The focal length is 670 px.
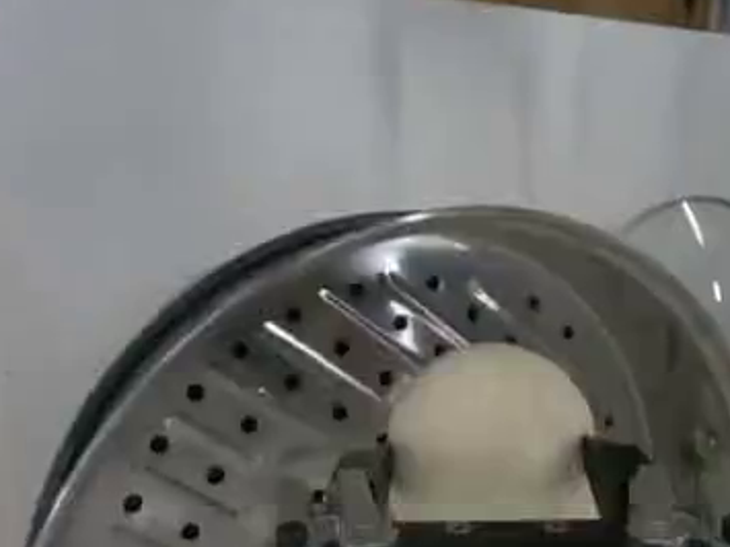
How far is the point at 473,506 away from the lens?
0.615 feet

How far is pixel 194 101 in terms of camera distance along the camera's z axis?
40.4 cm

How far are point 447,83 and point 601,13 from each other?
1.021 meters

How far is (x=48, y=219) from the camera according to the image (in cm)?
38.2

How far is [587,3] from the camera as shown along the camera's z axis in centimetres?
128.8

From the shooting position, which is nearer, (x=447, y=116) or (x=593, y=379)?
(x=593, y=379)

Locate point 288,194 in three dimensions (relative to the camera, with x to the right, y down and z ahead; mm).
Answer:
(-45, -48, 422)

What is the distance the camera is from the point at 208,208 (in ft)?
1.339

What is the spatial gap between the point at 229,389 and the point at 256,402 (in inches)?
0.46

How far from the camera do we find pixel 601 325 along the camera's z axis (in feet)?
1.056

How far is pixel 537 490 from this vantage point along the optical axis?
185 millimetres

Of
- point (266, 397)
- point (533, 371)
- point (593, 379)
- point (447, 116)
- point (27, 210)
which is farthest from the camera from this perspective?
point (447, 116)

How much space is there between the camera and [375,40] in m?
0.438

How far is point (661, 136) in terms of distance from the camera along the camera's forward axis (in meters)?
0.513

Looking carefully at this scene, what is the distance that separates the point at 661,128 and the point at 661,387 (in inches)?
11.00

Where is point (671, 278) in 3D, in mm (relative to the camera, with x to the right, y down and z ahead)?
(120, 2, 250)

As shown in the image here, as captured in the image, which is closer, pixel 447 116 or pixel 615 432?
pixel 615 432

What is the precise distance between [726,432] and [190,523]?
0.230 metres

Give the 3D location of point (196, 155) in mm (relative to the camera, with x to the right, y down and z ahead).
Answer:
(-95, -67, 405)

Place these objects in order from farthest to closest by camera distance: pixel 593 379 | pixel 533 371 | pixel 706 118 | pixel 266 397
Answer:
pixel 706 118, pixel 593 379, pixel 266 397, pixel 533 371

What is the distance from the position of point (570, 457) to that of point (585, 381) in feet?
0.460

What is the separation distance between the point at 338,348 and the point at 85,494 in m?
0.104

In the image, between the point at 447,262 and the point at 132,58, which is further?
the point at 132,58
